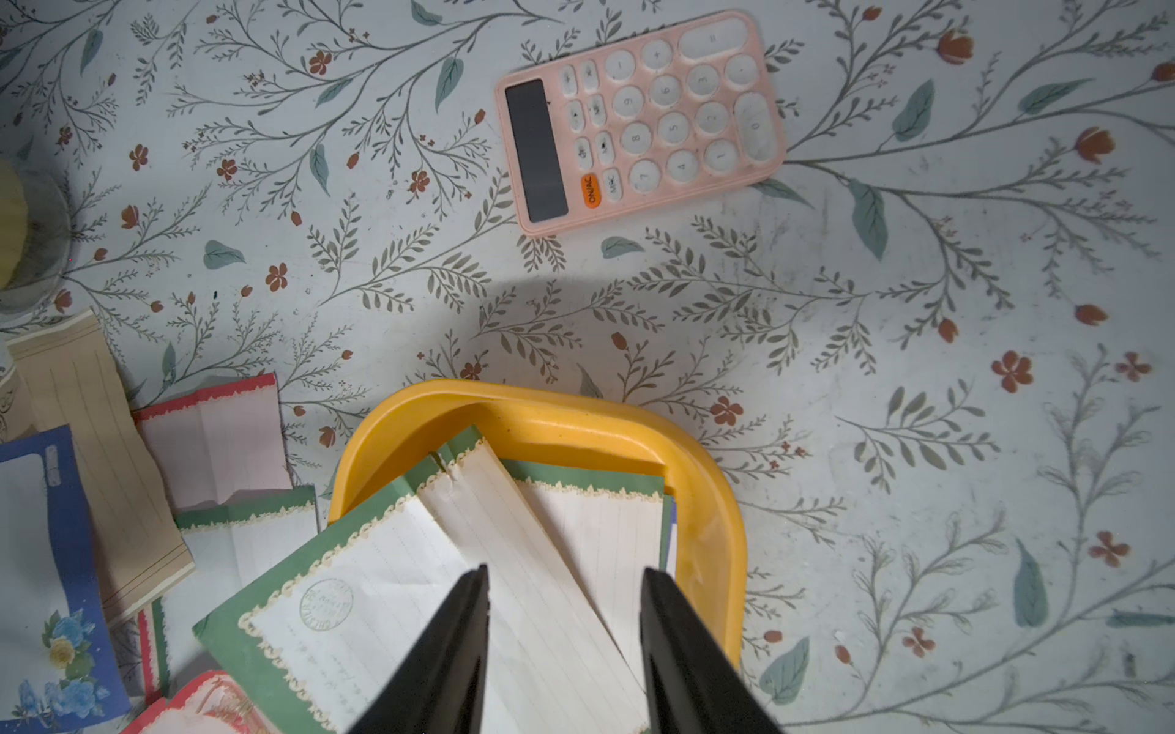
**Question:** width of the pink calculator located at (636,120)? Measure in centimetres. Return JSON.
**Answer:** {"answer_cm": 8.7}

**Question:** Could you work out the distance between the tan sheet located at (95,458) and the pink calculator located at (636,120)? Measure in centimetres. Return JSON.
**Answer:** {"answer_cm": 37.5}

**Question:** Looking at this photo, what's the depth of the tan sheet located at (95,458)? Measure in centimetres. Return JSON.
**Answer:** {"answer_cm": 25.6}

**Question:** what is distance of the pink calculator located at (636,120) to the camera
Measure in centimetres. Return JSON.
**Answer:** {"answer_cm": 21.5}

